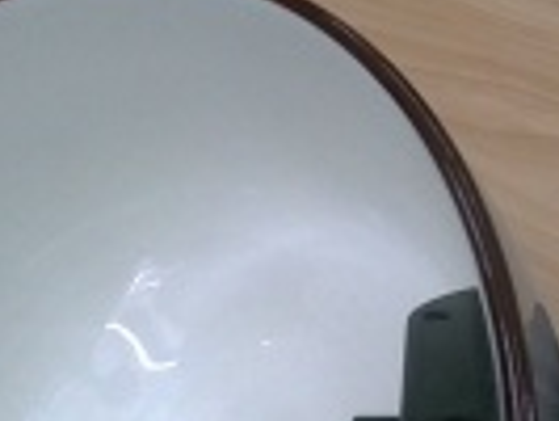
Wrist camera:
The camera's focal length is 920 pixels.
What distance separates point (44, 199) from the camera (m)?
0.173
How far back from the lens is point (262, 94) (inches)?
5.5
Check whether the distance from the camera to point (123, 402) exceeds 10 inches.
no
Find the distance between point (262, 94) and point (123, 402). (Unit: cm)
6.9
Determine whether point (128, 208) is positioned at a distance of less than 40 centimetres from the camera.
yes
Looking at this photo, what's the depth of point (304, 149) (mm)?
147
